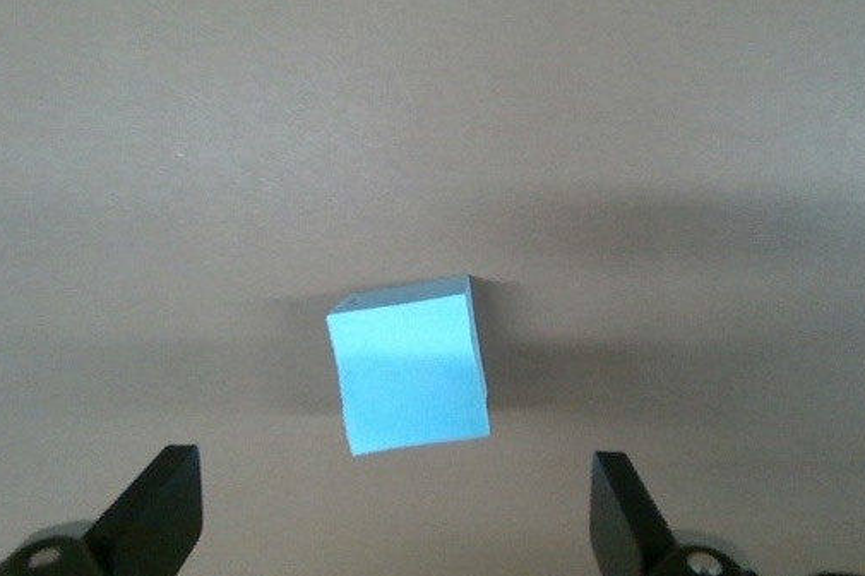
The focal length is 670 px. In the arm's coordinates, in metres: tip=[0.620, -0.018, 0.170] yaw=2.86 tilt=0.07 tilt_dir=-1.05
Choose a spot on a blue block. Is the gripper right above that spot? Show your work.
Blue block: pixel (405, 343)
Where the gripper would land: (427, 380)
Error right in the picture ≈ -0.009 m
Error up in the picture ≈ 0.015 m
Picture right, in the arm's axes = (cos(yaw), sin(yaw)) = (cos(2.86), sin(2.86)) = (-0.961, 0.278)
Picture up, in the arm's axes = (-sin(yaw), cos(yaw)) = (-0.278, -0.961)
Move = error right × picture right + error up × picture up = -0.009 × (-0.961, 0.278) + 0.015 × (-0.278, -0.961) = (0.004, -0.017) m
New position = tip + move = (0.620, -0.018) + (0.004, -0.017) = (0.624, -0.035) m
Length of the move = √(0.004² + (-0.017)²) = 0.017 m
Lined up (within 0.02 m)? 0.017 < 0.02, so yes
